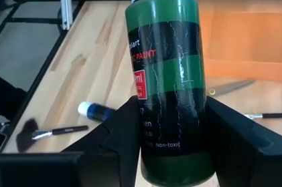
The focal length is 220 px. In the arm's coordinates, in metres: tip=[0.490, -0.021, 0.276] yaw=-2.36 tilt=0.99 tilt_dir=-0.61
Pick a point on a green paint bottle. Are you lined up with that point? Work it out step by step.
Green paint bottle: at (166, 79)
Spot straight below the gripper: (176, 107)
Offset right in the picture ≈ 0.002 m
Offset up in the picture ≈ -0.002 m
Picture right, in the arm's axes = (cos(yaw), sin(yaw)) = (cos(-2.36), sin(-2.36)) = (-0.710, -0.704)
Picture up, in the arm's axes = (-sin(yaw), cos(yaw)) = (0.704, -0.710)
Move = offset right × picture right + offset up × picture up = 0.002 × (-0.710, -0.704) + (-0.002) × (0.704, -0.710) = (-0.003, 0.000) m
Goal = tip + move = (0.490, -0.021) + (-0.003, 0.000) = (0.487, -0.021) m
Distance to move = √((-0.003)² + 0.000²) = 0.003 m
Lined up (within 0.02 m)? 0.003 < 0.02, so yes
